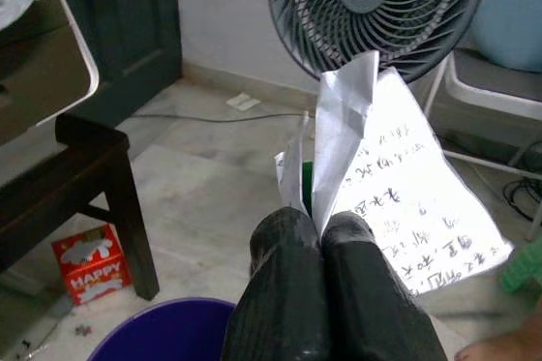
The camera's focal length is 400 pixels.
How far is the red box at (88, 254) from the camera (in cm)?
89.7
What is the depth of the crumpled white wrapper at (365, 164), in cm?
11.7
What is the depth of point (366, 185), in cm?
11.8
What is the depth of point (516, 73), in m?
1.026
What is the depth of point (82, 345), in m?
0.810
